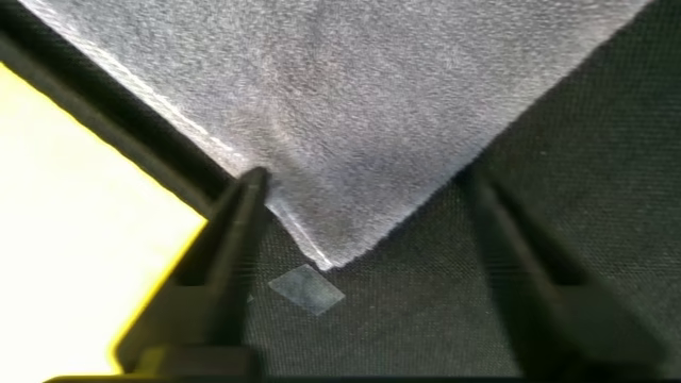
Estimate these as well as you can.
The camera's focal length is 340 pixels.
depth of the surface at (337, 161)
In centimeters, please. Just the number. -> 11.7
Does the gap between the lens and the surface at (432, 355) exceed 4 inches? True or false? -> true
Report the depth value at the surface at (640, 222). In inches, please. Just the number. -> 4.8
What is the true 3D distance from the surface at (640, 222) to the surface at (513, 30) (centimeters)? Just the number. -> 8.5
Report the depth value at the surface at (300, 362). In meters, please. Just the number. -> 0.163
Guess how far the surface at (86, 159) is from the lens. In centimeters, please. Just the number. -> 12.2
